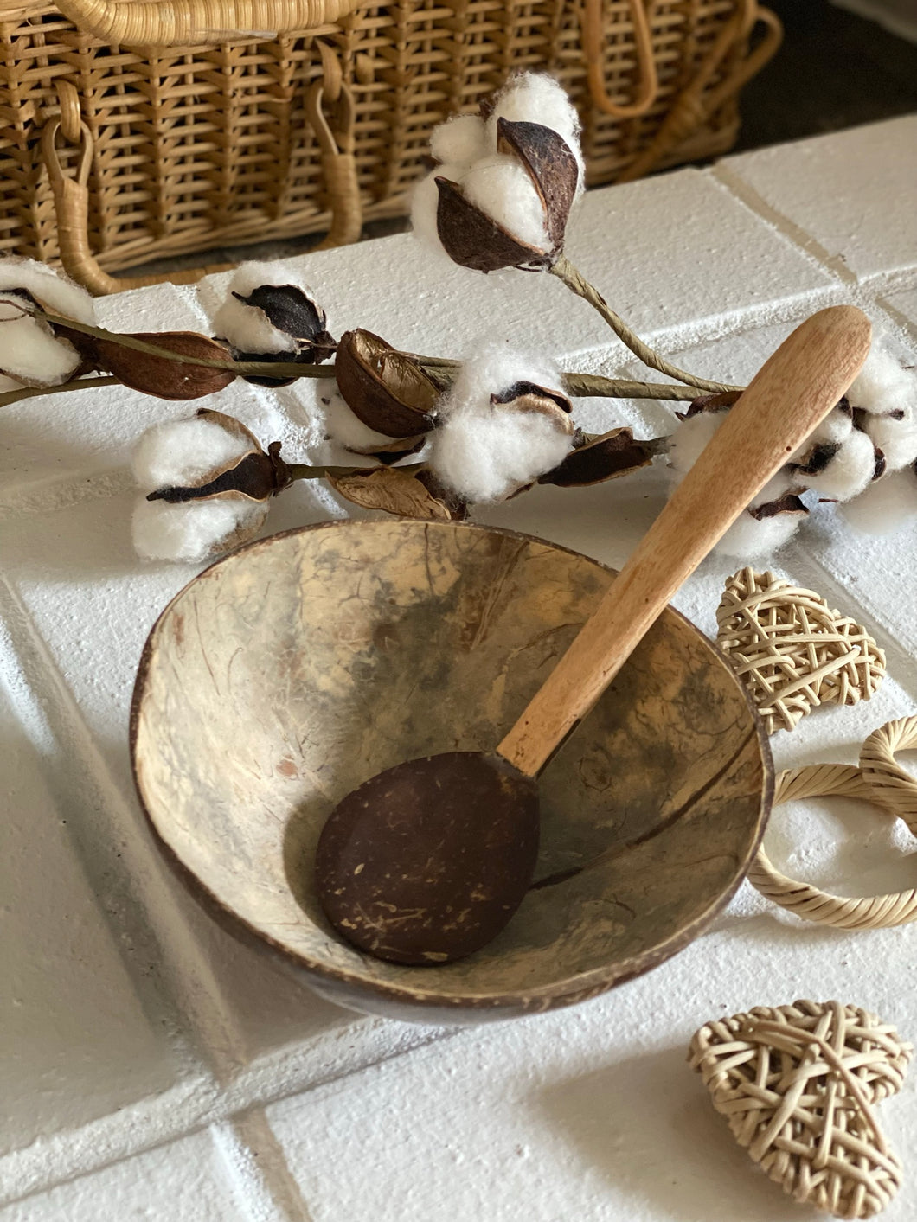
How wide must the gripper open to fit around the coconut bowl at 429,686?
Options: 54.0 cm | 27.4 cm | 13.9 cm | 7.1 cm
13.9 cm
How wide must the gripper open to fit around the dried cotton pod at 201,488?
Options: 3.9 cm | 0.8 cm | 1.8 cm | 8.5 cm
3.9 cm
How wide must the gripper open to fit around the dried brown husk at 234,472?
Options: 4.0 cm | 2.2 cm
2.2 cm
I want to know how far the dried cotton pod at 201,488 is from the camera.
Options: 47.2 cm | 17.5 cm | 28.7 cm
47.2 cm
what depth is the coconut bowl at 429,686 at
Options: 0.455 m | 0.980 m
0.455 m
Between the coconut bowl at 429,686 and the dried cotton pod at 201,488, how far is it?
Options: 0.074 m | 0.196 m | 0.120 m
0.074 m
